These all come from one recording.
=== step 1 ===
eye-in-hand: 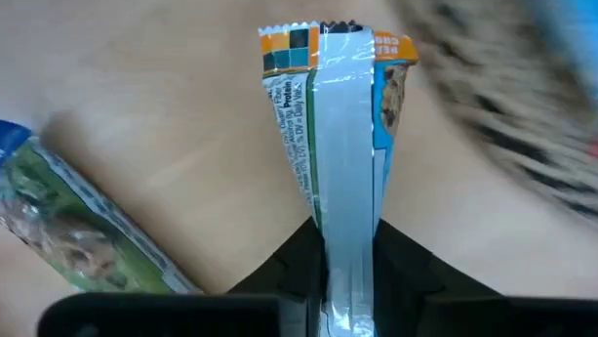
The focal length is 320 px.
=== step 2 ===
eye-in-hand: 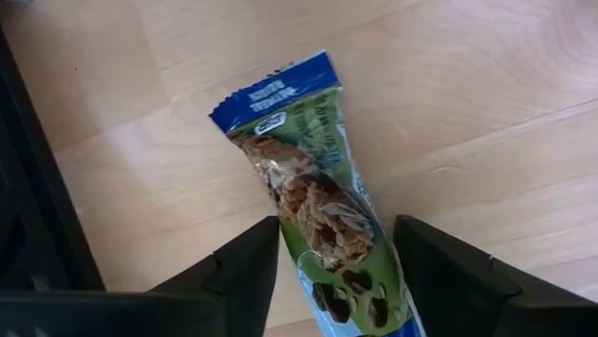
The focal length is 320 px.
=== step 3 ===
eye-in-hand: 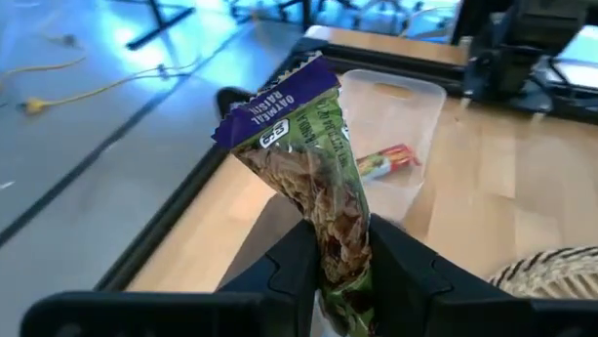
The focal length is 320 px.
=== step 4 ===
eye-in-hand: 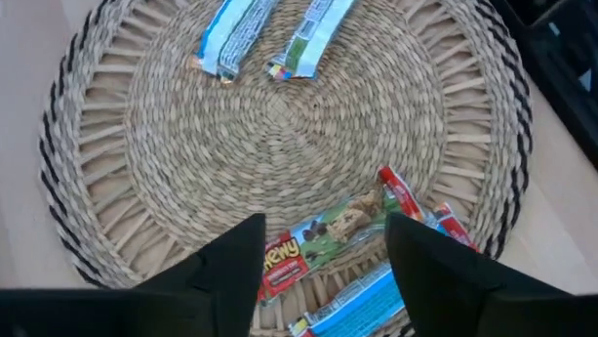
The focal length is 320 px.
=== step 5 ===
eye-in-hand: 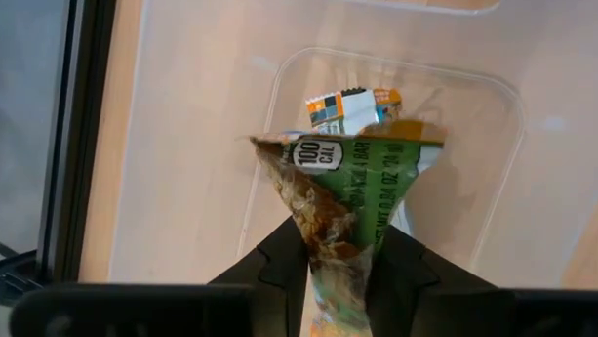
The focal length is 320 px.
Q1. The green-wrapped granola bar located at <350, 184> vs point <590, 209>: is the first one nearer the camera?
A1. yes

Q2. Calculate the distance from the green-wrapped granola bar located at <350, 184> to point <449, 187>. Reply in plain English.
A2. About 8.9 cm, straight-line.

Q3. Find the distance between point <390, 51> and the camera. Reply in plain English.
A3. That's 14.6 cm.

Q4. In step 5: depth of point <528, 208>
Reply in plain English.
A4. Estimated at 12.9 cm.

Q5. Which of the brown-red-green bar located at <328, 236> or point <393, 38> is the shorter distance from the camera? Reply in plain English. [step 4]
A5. the brown-red-green bar located at <328, 236>

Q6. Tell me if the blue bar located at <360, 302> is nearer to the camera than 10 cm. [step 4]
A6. no

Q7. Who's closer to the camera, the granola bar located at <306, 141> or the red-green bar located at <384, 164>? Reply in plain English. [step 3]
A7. The granola bar is nearer.

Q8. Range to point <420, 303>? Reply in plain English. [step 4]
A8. Roughly 8.2 cm.

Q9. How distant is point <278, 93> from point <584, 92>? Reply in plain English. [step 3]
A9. ~58.6 cm

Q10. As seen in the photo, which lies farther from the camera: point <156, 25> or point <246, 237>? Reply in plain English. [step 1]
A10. Point <246, 237>, I'd say.

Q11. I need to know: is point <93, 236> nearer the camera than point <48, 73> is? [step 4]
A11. yes

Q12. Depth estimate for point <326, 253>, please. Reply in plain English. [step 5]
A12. Somewhere near 7.6 cm.

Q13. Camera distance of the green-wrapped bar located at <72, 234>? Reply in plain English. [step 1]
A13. Approximately 11.2 cm.

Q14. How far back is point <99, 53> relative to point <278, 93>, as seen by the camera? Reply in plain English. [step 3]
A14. Looks like 233.1 cm.

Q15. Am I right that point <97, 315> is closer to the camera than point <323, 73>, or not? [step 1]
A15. yes

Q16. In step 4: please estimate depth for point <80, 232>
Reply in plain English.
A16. 23.2 cm from the camera.

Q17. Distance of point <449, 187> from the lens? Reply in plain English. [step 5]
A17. 13.9 cm or so.

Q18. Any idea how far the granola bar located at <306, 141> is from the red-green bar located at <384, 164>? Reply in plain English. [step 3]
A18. 34.2 cm or so.

